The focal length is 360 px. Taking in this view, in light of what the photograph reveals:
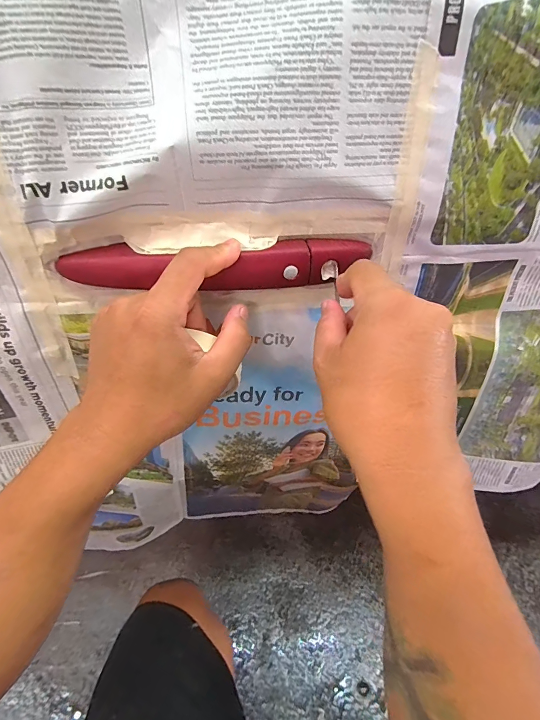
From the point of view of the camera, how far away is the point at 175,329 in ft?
0.70

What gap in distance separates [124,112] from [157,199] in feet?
0.17

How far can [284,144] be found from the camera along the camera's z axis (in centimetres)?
22.8

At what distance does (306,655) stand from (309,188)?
0.88m

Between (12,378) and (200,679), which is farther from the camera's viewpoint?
(200,679)

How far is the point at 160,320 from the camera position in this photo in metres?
0.21

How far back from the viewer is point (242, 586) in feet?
2.66

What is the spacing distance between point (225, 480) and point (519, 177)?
419 millimetres

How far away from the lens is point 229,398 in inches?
14.13

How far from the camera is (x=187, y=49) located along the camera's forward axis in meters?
0.21

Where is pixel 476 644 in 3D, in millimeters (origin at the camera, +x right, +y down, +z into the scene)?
(103, 141, 175)

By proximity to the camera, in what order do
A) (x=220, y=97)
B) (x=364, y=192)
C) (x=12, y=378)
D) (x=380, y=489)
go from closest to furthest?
(x=380, y=489) → (x=220, y=97) → (x=364, y=192) → (x=12, y=378)

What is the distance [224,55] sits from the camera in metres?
0.21

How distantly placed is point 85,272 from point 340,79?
216mm

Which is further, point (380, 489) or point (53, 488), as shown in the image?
point (53, 488)

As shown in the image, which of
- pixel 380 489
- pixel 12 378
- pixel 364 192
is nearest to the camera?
pixel 380 489

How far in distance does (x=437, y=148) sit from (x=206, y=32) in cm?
16.3

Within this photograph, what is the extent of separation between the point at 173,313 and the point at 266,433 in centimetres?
22.0

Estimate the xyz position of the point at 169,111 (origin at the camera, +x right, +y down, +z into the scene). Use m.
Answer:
(-0.061, -0.152, 0.219)

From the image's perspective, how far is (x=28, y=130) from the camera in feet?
0.70

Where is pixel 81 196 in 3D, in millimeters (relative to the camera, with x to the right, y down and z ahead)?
(-123, -106, 233)

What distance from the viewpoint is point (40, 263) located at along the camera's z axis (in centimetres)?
25.9

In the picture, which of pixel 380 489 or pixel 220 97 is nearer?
pixel 380 489
